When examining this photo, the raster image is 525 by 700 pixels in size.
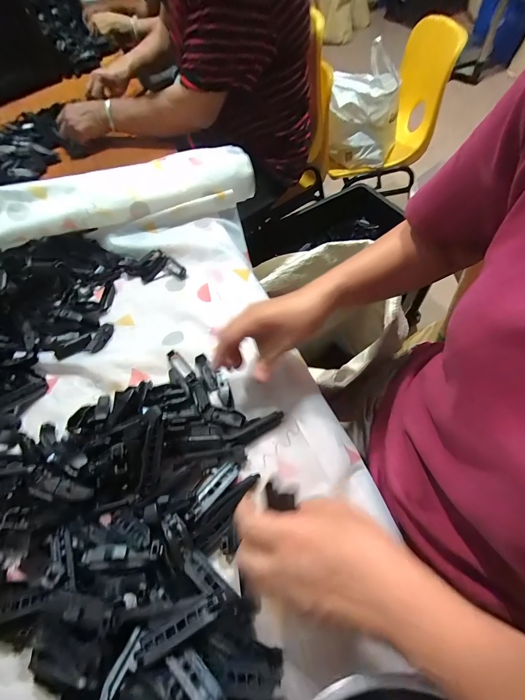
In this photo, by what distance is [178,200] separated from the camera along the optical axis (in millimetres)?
533

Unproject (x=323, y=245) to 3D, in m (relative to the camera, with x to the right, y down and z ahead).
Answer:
(0.114, -0.196, 0.585)

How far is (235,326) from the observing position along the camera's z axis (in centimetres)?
31.2

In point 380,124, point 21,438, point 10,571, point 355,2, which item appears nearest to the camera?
point 10,571

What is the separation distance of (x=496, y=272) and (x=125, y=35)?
161.1cm

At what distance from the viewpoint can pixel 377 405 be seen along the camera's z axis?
0.444 metres

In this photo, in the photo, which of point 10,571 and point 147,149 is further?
point 147,149

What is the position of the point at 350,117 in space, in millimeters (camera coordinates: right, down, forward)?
(272, -721, 961)

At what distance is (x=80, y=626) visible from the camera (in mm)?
249

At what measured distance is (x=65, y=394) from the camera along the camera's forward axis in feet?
1.366

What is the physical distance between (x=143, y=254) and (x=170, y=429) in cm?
32.4

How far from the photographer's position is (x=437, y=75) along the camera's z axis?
0.841m

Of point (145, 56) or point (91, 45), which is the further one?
point (91, 45)

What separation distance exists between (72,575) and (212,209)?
54.4 centimetres

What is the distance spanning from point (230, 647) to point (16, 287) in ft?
1.723

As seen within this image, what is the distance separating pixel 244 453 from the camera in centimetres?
34.8

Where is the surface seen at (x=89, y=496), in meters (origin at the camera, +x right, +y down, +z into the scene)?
(-0.177, 0.150, 0.318)

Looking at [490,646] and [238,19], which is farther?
[238,19]

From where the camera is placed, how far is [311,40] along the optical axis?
0.704 metres

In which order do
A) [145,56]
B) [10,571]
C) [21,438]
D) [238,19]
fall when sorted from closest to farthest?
[10,571] < [21,438] < [238,19] < [145,56]

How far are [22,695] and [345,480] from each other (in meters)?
0.339

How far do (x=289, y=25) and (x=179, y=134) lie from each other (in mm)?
307

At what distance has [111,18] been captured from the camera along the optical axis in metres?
1.063
